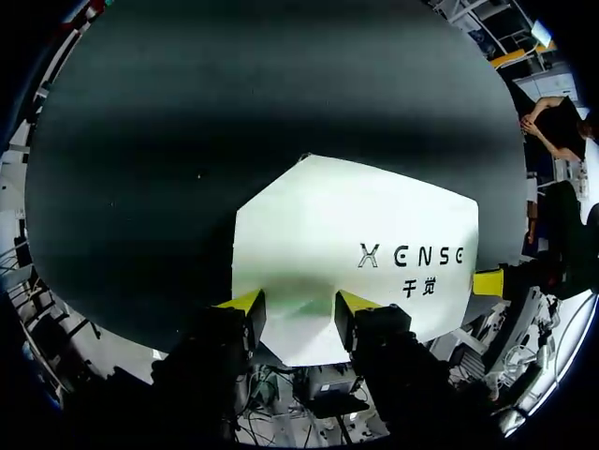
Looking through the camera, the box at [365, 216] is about 5 inches away.
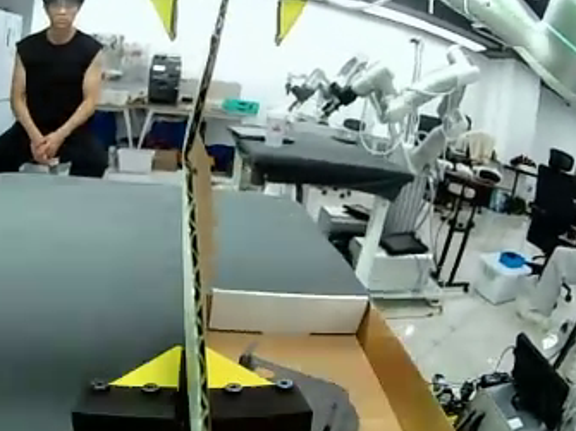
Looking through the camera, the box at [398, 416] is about 8 inches away.
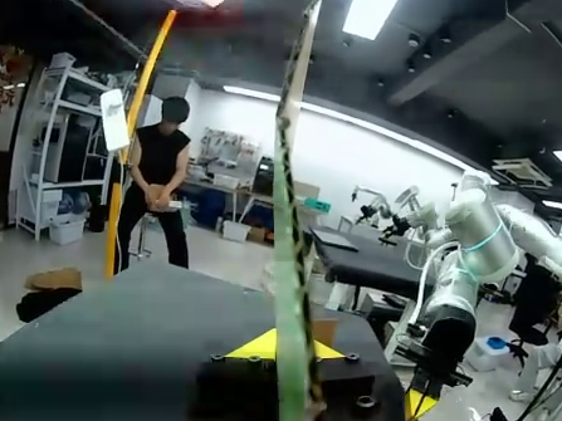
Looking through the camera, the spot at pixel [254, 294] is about 27 inches away.
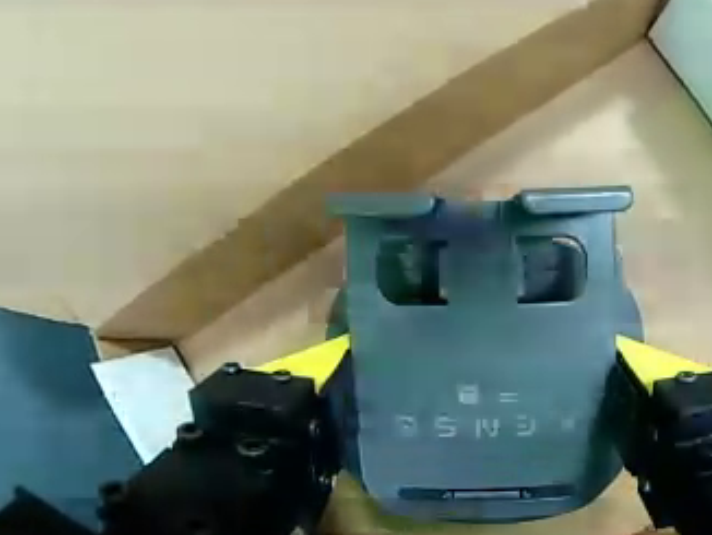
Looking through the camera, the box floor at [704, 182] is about 4 inches away.
